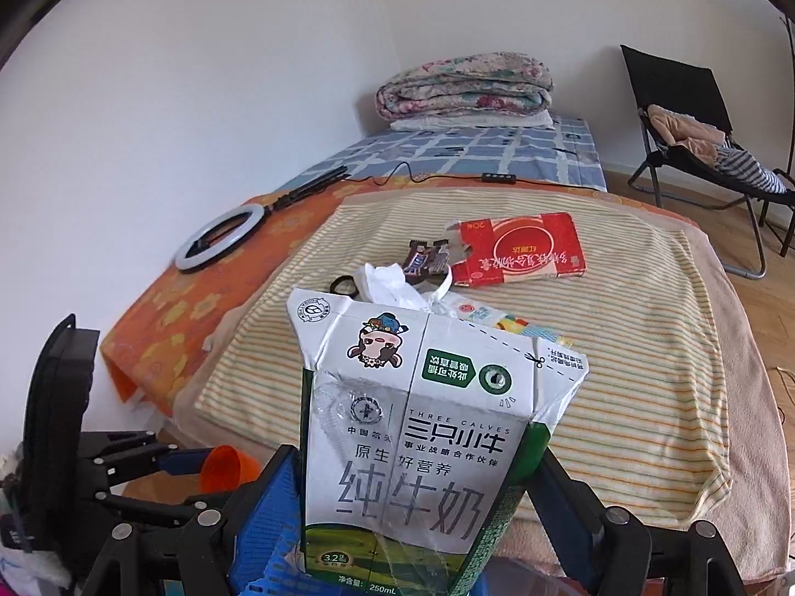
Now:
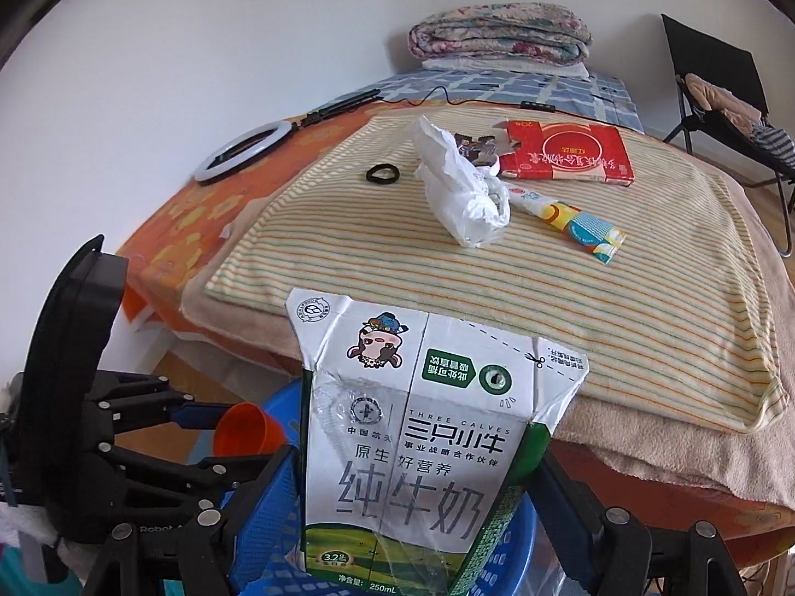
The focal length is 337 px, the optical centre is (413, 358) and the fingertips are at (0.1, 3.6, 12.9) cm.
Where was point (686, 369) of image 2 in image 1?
[620, 476]
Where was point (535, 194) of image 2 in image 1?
[484, 310]
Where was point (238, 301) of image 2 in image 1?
[224, 425]
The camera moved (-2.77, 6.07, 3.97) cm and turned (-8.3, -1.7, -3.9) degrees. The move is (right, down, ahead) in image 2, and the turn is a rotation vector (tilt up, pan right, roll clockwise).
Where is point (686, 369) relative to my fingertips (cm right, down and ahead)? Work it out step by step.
Match in image 1: (620, 476)
Lens distortion: too large to triangulate
Estimated depth ≈ 17.0 cm
Right of the camera ≈ 18.2 cm
Down from the camera ≈ 0.7 cm
From the fingertips = (right, down, depth) - fingertips = (18.2, 0.7, 17.0) - (0.1, 3.6, 12.9) = (18.1, -2.9, 4.1) cm
Would closing now pinch that exact spot? no
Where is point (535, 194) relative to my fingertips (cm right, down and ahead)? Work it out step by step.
Match in image 1: (484, 310)
Lens distortion: too large to triangulate
Estimated depth ≈ 25.7 cm
Right of the camera ≈ 10.7 cm
Down from the camera ≈ -14.4 cm
From the fingertips = (right, down, depth) - fingertips = (10.7, -14.4, 25.7) - (0.1, 3.6, 12.9) = (10.6, -18.0, 12.8) cm
Would closing now pinch that exact spot? no
